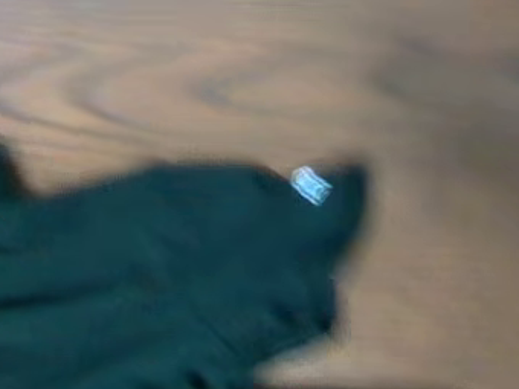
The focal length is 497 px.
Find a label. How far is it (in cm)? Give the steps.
Position in the image: (308, 186)
Edge pixels: (293, 171), (326, 198)
Size in pixels = sqrt((326 - 293)^2 + (198 - 171)^2) = 43 px
Physical size: about 3.1 cm
Depth = focal length * physical size / size in pixels = 497 * 3.1 / 43 = 35.8 cm
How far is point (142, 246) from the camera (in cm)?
35.9
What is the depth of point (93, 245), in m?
0.37
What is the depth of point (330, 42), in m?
0.36
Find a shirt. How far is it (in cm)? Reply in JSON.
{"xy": [93, 308], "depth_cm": 35.7}
